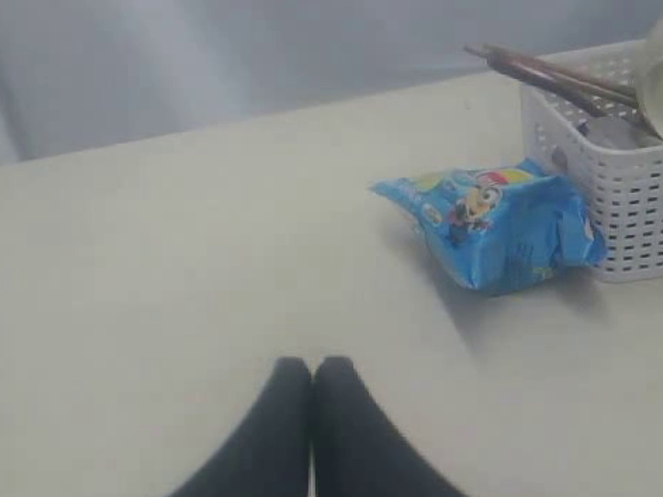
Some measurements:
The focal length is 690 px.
Q1. How much further from the lens than the spot at pixel [180, 268] is the spot at pixel [620, 23], in metres? Answer in JSON.
A1. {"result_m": 0.291}

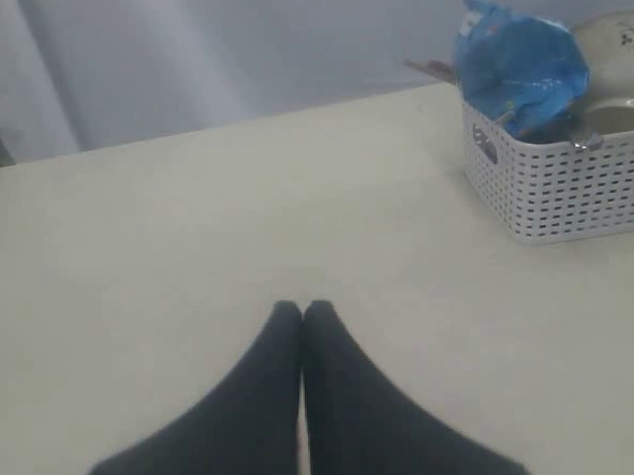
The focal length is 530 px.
Q2. How much further from the lens than the spot at pixel [448, 324] is the spot at pixel [604, 2], in metres? Answer in JSON.
A2. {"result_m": 0.385}

